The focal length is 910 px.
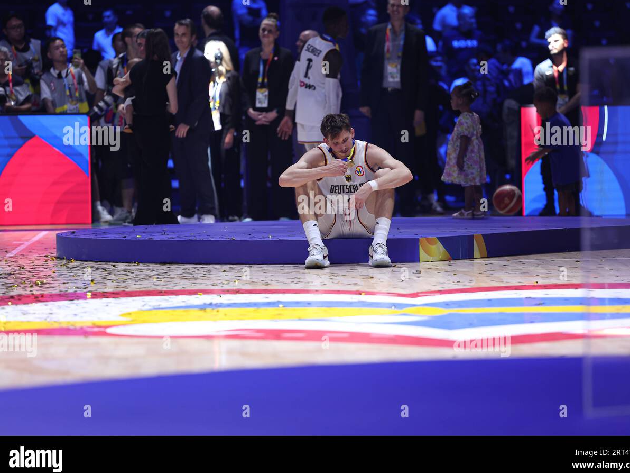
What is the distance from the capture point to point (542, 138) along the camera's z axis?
879 cm

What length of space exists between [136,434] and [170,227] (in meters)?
5.40

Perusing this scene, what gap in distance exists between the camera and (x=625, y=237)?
2.80 metres

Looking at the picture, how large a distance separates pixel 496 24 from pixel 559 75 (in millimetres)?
3692

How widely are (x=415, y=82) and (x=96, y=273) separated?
463 centimetres

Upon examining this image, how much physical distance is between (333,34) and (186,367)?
20.3 ft

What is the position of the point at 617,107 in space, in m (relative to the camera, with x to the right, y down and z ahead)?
(0.95, -0.40, 2.85)

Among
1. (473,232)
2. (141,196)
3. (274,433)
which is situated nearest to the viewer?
(274,433)

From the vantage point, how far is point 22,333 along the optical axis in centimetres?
360

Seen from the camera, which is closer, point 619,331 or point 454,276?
point 619,331

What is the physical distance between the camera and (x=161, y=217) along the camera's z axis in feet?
27.4

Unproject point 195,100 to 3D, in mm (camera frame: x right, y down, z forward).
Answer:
(-1132, -1287, 8654)

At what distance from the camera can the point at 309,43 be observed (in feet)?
28.3

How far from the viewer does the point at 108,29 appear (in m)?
11.0

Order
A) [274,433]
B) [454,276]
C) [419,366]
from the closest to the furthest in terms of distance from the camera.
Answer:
[274,433]
[419,366]
[454,276]

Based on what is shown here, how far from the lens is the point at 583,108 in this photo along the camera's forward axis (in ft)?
8.82

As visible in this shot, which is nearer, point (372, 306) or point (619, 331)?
point (619, 331)

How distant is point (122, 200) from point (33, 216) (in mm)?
976

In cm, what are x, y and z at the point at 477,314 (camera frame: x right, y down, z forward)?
(71, 34, 397)

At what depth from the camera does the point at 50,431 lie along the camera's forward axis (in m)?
2.27

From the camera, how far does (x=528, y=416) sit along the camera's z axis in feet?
7.60

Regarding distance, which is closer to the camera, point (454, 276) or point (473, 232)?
point (454, 276)

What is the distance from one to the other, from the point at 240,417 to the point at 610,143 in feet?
5.09
